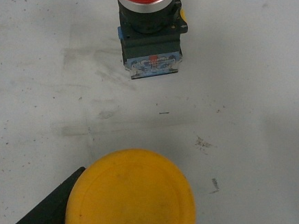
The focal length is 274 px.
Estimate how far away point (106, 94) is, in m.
0.180
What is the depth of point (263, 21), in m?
0.205
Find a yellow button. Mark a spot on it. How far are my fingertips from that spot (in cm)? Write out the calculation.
Where the fingertips would meet: pixel (189, 168), depth ≈ 10.0 cm
Yellow button: pixel (130, 208), depth ≈ 7.4 cm
Ahead = object depth − fingertip depth = 7.4 − 10.0 = -2.6 cm
Right of the fingertips ≈ -1.8 cm
Down from the fingertips ≈ 0.5 cm
Distance = √(ahead² + right² + down²) = √((-2.6)² + (-1.8)² + 0.5²) = 3.2 cm
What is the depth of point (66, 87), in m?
0.182
